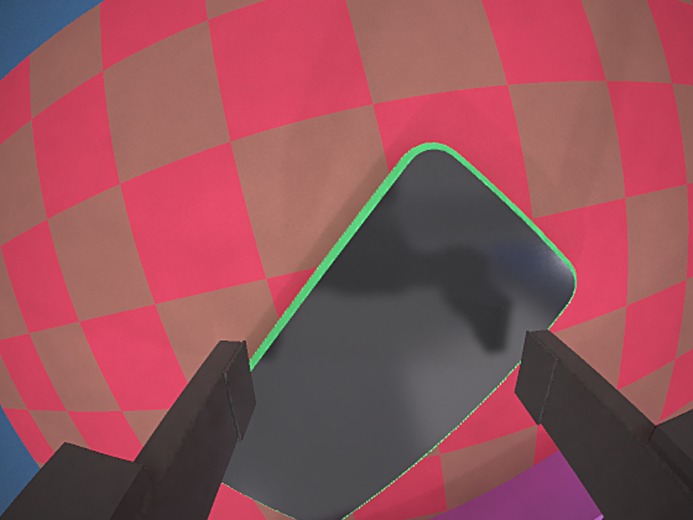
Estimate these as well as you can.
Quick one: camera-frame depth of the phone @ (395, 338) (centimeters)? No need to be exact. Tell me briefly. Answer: Looks like 10 centimeters.
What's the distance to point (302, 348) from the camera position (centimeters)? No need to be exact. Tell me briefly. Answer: Around 10 centimeters.
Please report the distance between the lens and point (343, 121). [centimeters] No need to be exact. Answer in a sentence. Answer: It's about 10 centimeters away.
